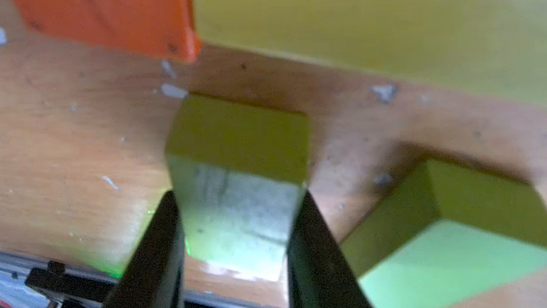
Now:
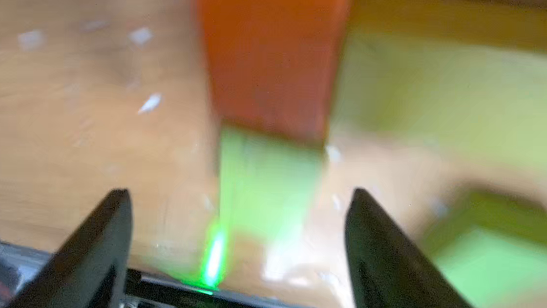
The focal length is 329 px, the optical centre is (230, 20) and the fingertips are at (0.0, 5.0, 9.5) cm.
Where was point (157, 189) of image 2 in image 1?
[51, 166]
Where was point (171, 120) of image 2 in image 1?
[29, 68]
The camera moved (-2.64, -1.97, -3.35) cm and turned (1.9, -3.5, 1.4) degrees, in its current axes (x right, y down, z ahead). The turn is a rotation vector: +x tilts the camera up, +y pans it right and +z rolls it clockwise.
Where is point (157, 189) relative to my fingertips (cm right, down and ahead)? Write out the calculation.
In image 1: (51, 166)
Lens distortion: small
Without the rotation = (51, 166) rotated by (-1.9, 3.5, -1.4) degrees = (77, 179)
Shift in x = 77 - 157 = -80 px
Pixels from centre = 77 - 230 = -153 px
Depth = (focal length * move right - pixels from centre * move ahead) / shift = (329 * (-2.64) - (-153) * (-3.35)) / (-80) = (-868.56 - 512.55) / (-80) = -1381.11 / (-80) = 17.3 cm
Right of the camera: about -3.8 cm
Down from the camera: about 8.3 cm
From the fingertips = (right, down, depth) - fingertips = (-3.8, 8.3, 17.3) - (0.0, 5.0, 9.5) = (-3.8, 3.3, 7.8) cm
Between the fingers? no
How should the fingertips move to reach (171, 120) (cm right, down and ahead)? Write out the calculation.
In image 1: (29, 68)
Lens distortion: small
Without the rotation = (29, 68) rotated by (-1.9, 3.5, -1.4) degrees = (56, 82)
Shift in x = 56 - 171 = -115 px
Pixels from centre = 56 - 230 = -174 px
Depth = (focal length * move right - pixels from centre * move ahead) / shift = (329 * (-2.64) - (-174) * (-3.35)) / (-115) = (-868.56 - 582.9) / (-115) = -1451.46 / (-115) = 12.6 cm
Right of the camera: about -2.3 cm
Down from the camera: about 3.6 cm
From the fingertips = (right, down, depth) - fingertips = (-2.3, 3.6, 12.6) - (0.0, 5.0, 9.5) = (-2.3, -1.4, 3.1) cm
Between the fingers? no
